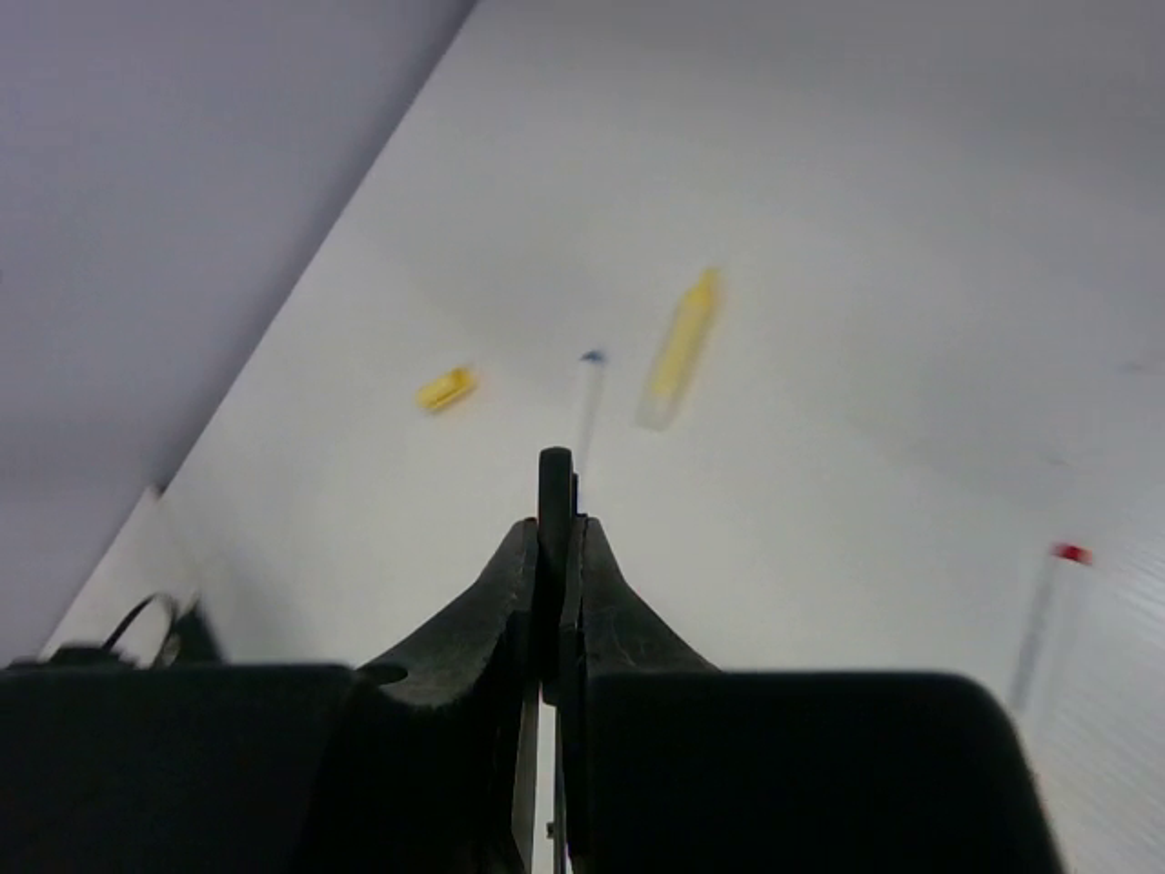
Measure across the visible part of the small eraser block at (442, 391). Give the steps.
Physical size ≈ 4.7 cm
Endpoints: (419, 405), (474, 373)
Size in the image = √((474 − 419)² + (405 − 373)²) = 64 px
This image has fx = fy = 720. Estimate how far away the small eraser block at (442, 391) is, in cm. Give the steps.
Distance from the camera = focal length × physical size / size in the image = 720 × 4.7 / 64 = 52.9 cm
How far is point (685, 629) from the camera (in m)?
0.385
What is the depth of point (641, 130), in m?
0.516
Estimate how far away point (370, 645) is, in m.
0.510
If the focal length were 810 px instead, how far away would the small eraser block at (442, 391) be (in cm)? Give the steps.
Distance from the camera = focal length × physical size / size in the image = 810 × 4.7 / 64 = 59.5 cm
